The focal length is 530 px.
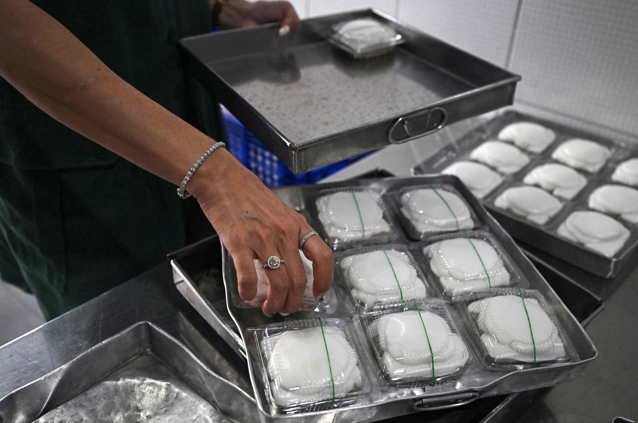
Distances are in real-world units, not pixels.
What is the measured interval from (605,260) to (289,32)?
3.24ft

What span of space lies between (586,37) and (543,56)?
14cm

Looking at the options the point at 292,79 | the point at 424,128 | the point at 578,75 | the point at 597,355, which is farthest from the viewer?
the point at 578,75

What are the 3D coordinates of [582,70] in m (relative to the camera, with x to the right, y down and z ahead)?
(0.80, -0.43, 1.62)

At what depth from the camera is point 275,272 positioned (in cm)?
85

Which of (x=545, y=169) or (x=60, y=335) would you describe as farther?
(x=545, y=169)

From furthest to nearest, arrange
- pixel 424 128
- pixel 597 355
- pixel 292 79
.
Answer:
pixel 292 79
pixel 424 128
pixel 597 355

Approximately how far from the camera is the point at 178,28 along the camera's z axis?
1382mm

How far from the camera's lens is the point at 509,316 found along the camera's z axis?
94 centimetres

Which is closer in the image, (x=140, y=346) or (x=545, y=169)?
(x=140, y=346)

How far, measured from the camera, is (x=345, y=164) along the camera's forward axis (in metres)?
2.11

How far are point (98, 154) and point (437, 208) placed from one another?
811 mm

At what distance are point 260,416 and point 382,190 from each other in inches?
26.3

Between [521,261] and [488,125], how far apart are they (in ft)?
2.26

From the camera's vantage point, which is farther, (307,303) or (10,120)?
(10,120)

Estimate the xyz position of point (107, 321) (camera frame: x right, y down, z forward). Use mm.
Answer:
(-424, 222, 1085)

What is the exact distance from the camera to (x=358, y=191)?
4.12ft

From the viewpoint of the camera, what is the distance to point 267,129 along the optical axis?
105cm

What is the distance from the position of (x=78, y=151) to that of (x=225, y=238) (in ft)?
2.06

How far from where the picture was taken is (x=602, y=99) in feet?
5.29

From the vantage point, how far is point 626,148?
1.52 metres

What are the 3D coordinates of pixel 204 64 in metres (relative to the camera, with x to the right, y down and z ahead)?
(-0.27, -0.35, 1.27)

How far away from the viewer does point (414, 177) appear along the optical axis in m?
1.31
